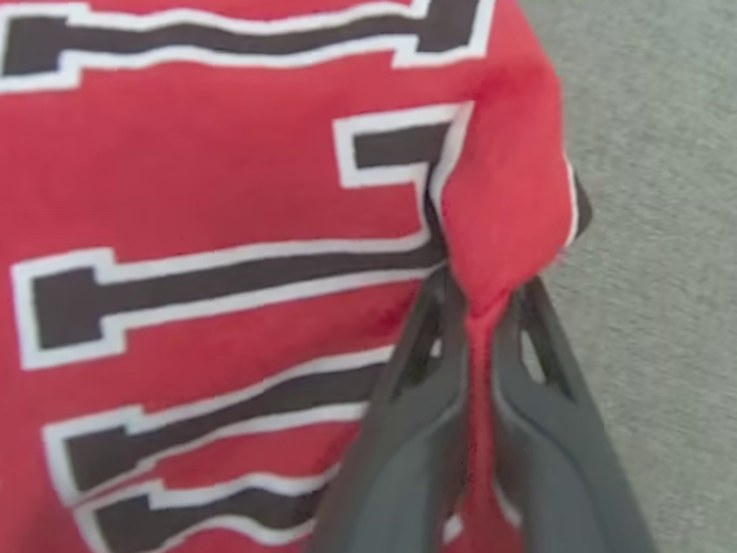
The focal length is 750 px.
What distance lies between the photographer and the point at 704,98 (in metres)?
0.180

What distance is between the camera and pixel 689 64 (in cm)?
18.1

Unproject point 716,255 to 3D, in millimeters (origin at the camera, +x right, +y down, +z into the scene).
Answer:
(86, -6, 172)

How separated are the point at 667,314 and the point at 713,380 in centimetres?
1.9

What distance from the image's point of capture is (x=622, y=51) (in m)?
0.179

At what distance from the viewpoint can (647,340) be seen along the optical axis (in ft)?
0.541

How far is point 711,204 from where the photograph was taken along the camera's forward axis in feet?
0.572

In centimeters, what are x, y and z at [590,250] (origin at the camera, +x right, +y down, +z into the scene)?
(5.2, -0.6, 16.7)

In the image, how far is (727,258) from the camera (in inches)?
6.77

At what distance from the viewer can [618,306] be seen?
0.165 metres

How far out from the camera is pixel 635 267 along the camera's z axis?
0.168 m

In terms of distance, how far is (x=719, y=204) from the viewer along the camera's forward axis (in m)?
0.175

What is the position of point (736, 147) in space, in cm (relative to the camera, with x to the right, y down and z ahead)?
(9.5, -3.4, 17.9)
